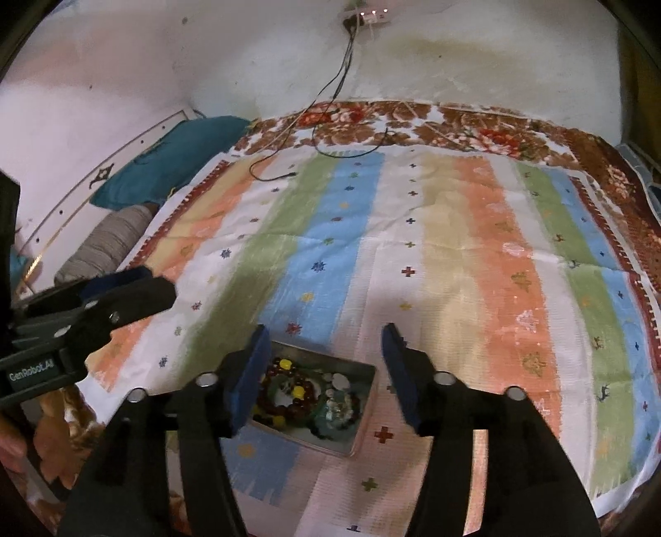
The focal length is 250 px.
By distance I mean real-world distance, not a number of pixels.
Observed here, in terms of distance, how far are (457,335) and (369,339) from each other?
11.4cm

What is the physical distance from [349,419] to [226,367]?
209 millimetres

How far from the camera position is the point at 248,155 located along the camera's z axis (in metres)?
0.82

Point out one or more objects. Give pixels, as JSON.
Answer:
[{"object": "bead bracelet", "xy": [284, 392]}]

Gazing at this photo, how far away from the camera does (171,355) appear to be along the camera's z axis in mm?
320

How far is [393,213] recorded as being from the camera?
1.522 feet

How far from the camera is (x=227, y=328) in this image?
34.5cm

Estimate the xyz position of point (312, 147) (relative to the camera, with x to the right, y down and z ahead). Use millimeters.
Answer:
(-57, -393, 748)

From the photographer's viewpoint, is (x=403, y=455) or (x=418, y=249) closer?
(x=403, y=455)

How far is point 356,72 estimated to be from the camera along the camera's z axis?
0.74 metres

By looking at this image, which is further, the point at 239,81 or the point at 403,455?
the point at 239,81

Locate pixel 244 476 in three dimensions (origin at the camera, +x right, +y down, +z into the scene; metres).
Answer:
(-0.092, 0.223, 0.194)

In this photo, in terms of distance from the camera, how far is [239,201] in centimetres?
59.9

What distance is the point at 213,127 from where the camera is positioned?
2.756 ft

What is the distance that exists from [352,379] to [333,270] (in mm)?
180

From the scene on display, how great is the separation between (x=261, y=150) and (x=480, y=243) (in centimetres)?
77.4

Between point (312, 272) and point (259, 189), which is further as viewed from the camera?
point (259, 189)

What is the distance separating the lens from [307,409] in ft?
0.81
